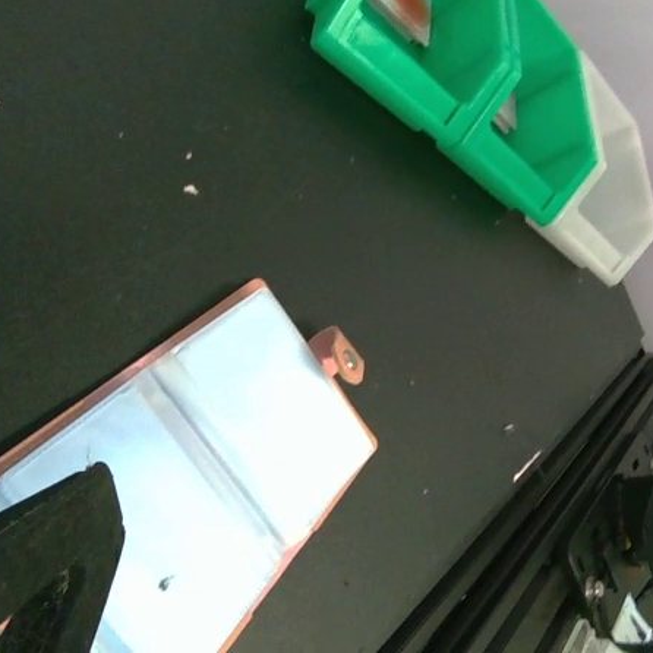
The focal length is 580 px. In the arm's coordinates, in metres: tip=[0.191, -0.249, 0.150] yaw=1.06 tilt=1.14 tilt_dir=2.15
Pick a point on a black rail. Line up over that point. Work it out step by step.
Black rail: at (555, 536)
Where the gripper would land: (75, 552)
Error right in the image ≈ 0.302 m
Error up in the image ≈ 0.030 m
Image right, in the arm's axes = (cos(yaw), sin(yaw)) = (cos(1.06), sin(1.06)) = (0.489, 0.872)
Image up, in the arm's axes = (-sin(yaw), cos(yaw)) = (-0.872, 0.489)
Move = error right × image right + error up × image up = 0.302 × (0.489, 0.872) + 0.030 × (-0.872, 0.489) = (0.122, 0.278) m
New position = tip + move = (0.191, -0.249) + (0.122, 0.278) = (0.313, 0.029) m
Length of the move = √(0.122² + 0.278²) = 0.304 m
Lined up before moving (within 0.02 m)? 0.304 ≥ 0.02, so no
